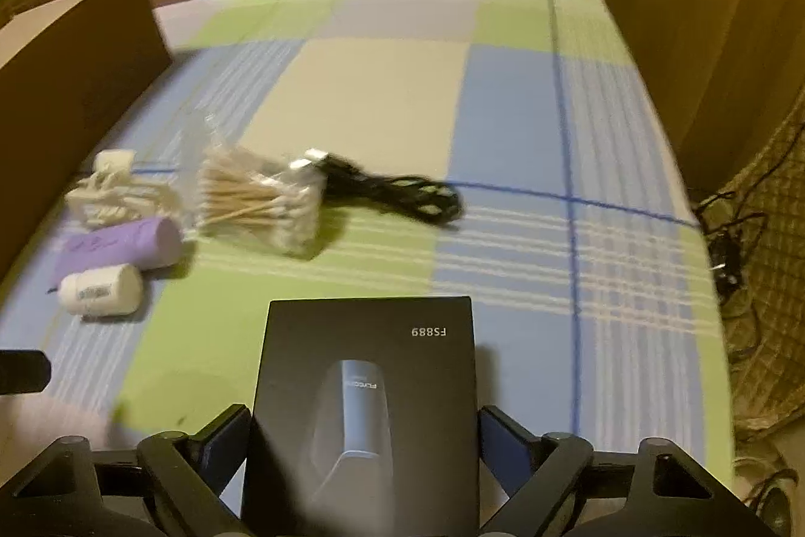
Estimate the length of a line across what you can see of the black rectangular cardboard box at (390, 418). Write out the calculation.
True size ~ 6.4 cm
Endpoints: (255, 422), (476, 417)
Size in the image = sqrt((476 - 255)**2 + (422 - 417)**2) = 221 px
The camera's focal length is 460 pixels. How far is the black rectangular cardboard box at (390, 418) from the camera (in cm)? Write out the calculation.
Depth = focal length * true size / size in the image = 460 * 6.4 / 221 = 13.3 cm
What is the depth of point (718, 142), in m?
0.59
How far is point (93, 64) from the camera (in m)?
0.29
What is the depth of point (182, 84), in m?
0.35
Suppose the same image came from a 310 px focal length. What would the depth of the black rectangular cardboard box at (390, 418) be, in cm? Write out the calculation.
Depth = focal length * true size / size in the image = 310 * 6.4 / 221 = 9.0 cm
